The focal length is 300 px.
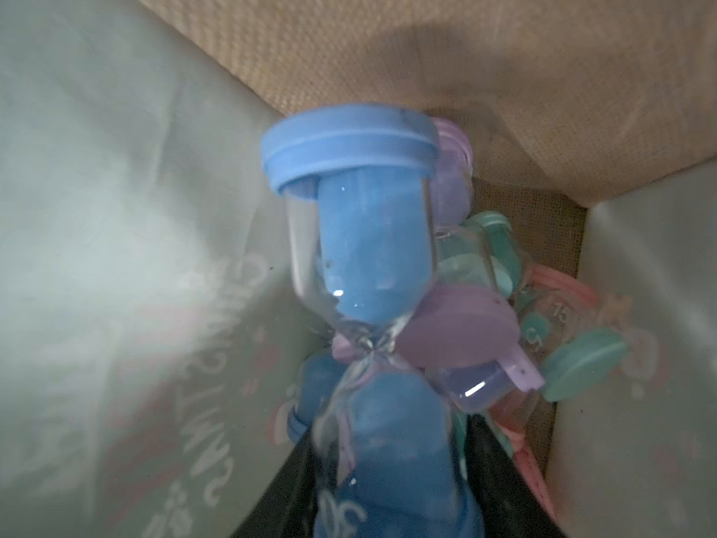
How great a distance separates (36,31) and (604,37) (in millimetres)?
116

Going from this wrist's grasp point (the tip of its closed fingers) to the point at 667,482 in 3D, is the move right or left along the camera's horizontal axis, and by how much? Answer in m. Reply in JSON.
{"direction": "right", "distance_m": 0.111}

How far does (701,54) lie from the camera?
0.206 feet

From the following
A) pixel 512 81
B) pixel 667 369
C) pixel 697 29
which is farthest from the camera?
pixel 667 369

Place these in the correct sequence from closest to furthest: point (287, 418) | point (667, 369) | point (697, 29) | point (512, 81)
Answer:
point (697, 29) < point (512, 81) < point (667, 369) < point (287, 418)

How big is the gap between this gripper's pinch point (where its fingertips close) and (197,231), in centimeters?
8.8

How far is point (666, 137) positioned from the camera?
9.7 cm

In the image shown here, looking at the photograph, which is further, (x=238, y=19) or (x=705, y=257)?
(x=705, y=257)

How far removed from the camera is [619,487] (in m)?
0.136

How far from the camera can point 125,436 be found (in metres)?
0.109

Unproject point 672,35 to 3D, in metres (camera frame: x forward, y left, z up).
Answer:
(0.061, -0.071, 0.049)

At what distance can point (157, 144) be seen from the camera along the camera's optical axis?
3.15 inches

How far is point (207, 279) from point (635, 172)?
18.6cm

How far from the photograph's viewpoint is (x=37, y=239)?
6.9 centimetres

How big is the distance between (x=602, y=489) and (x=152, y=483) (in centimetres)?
20.5

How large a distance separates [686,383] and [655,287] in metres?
0.040

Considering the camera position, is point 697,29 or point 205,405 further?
point 205,405

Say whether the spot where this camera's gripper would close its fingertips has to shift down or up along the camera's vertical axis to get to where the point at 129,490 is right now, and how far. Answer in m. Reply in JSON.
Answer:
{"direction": "down", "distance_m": 0.022}

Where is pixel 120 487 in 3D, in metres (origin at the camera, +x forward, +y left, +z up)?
(0.110, 0.079, -0.068)

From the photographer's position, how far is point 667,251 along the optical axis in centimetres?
12.2

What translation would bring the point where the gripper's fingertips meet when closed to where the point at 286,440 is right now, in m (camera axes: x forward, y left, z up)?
(0.083, 0.053, -0.042)

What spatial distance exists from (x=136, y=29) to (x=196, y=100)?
0.059 ft

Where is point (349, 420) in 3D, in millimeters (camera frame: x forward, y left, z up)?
(70, 2, -32)

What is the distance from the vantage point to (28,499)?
9.0 cm

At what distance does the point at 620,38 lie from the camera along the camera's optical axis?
0.067 meters

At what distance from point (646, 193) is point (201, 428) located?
0.229m

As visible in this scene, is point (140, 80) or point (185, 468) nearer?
point (140, 80)
